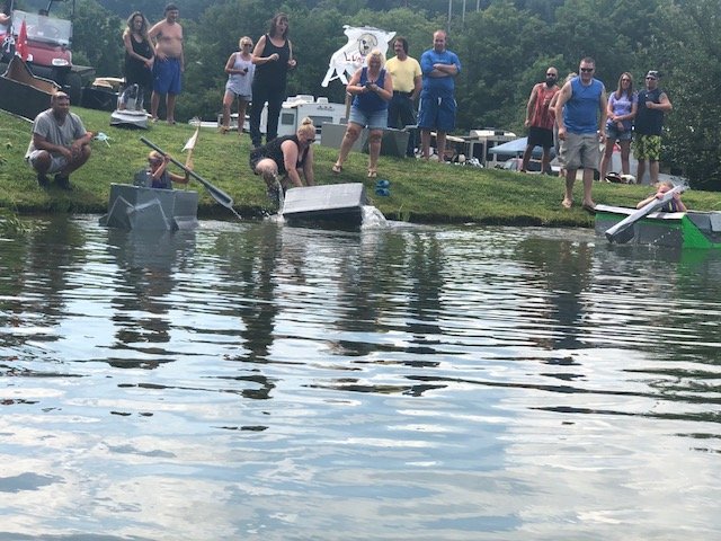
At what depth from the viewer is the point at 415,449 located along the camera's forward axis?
17.7 ft

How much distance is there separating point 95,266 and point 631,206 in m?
11.7

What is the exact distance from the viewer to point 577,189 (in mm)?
23281

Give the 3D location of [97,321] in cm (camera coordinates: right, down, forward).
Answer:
(-145, 28, 852)

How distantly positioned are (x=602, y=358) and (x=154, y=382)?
2.48 m

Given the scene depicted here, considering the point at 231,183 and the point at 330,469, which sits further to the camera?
the point at 231,183

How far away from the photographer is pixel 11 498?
4.55m

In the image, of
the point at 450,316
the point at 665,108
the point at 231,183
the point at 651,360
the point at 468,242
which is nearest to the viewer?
the point at 651,360

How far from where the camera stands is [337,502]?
15.2 ft

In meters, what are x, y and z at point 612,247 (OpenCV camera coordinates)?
(2.86, -0.26, 17.58)

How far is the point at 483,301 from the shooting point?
35.6 feet

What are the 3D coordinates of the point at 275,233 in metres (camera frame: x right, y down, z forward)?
(-0.92, -0.40, 16.77)

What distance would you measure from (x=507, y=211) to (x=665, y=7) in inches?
905

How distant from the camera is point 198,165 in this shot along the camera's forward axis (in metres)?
20.8

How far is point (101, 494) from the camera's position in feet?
15.2

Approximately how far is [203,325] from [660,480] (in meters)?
4.03

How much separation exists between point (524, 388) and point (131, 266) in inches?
234

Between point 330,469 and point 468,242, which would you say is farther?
point 468,242

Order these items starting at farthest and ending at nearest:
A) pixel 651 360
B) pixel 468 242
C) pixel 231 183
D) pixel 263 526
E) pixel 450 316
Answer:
pixel 231 183 → pixel 468 242 → pixel 450 316 → pixel 651 360 → pixel 263 526

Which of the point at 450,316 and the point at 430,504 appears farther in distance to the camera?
the point at 450,316

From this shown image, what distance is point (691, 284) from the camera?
521 inches

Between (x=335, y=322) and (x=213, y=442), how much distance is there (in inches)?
143

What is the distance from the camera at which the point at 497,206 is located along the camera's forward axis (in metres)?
21.2
